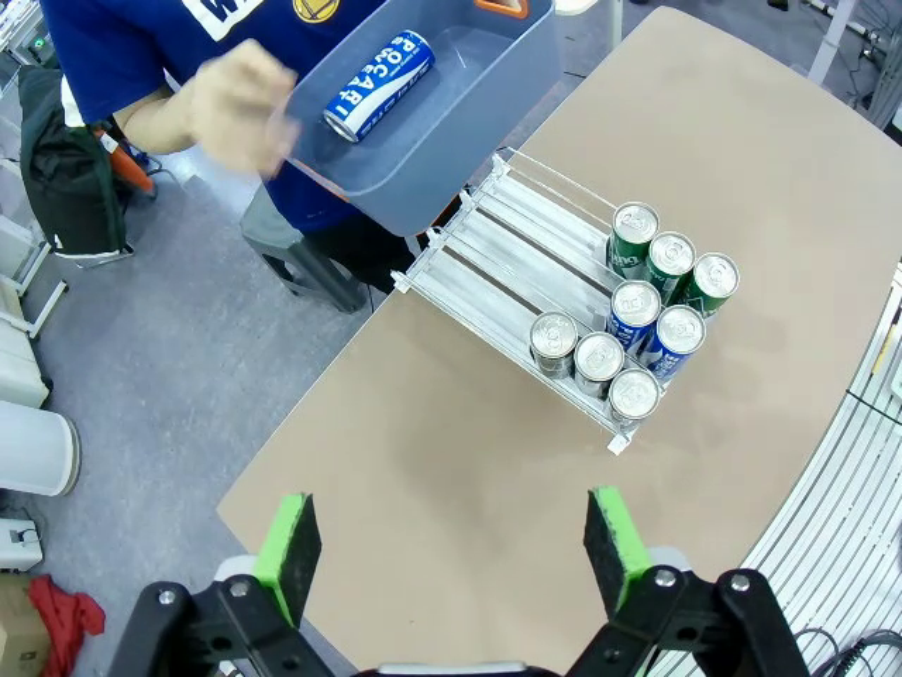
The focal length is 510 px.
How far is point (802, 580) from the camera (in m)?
0.590
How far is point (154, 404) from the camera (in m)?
1.782
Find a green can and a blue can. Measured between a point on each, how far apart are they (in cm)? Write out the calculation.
Green can: pixel (637, 222), depth ≈ 51.8 cm
Blue can: pixel (634, 299), depth ≈ 49.5 cm
Offset across the image ≈ 8.8 cm
Depth offset = 51.8 - 49.5 = 2.3 cm
Distance = √(offset across the image² + depth offset²) = √(8.8² + 2.3²) = 9.1 cm
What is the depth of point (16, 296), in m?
2.126
